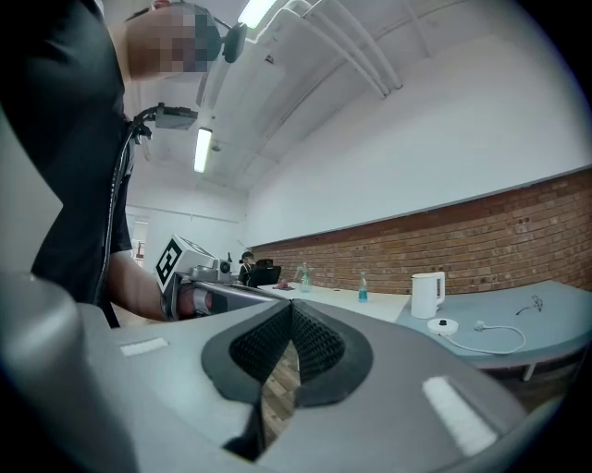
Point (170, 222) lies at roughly 244 centimetres from the camera.
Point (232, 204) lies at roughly 337 centimetres from the camera.
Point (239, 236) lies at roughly 335 centimetres from the camera.
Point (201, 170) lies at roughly 224 centimetres from the camera.
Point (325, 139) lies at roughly 165 centimetres from the camera.
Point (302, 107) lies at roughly 150 centimetres from the camera.
